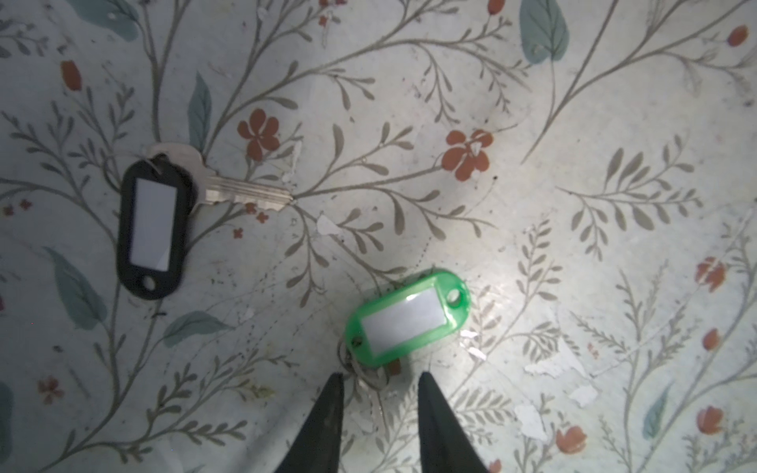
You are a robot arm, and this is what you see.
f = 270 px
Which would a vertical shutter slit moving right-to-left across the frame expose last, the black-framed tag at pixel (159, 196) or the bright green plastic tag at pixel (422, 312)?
the black-framed tag

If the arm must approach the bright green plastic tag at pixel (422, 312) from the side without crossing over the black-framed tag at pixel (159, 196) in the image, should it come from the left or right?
right

